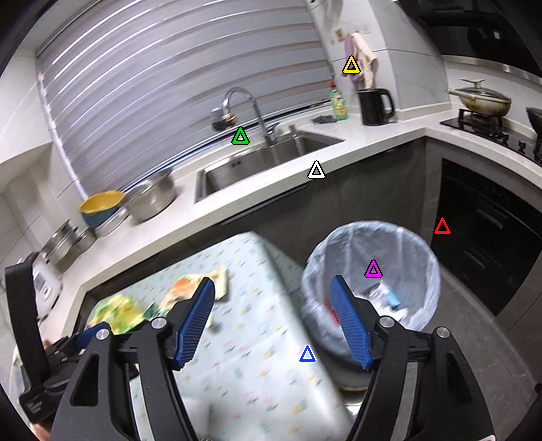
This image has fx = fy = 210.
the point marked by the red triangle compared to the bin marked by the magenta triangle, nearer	the bin marked by the magenta triangle
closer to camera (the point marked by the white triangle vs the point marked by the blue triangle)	the point marked by the blue triangle
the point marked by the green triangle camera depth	41 in
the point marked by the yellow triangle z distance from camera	30 in
